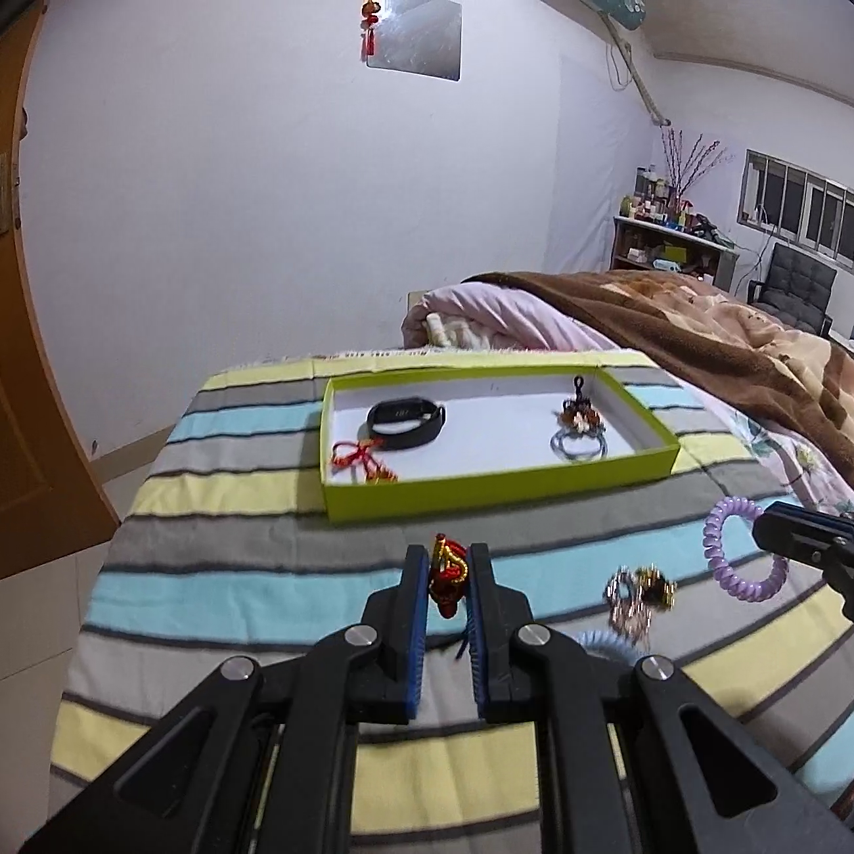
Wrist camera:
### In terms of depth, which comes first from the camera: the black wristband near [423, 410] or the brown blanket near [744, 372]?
black wristband

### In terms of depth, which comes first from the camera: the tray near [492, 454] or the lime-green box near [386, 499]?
lime-green box

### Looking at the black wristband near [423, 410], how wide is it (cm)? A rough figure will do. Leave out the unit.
7

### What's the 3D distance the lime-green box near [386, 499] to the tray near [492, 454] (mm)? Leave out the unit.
108

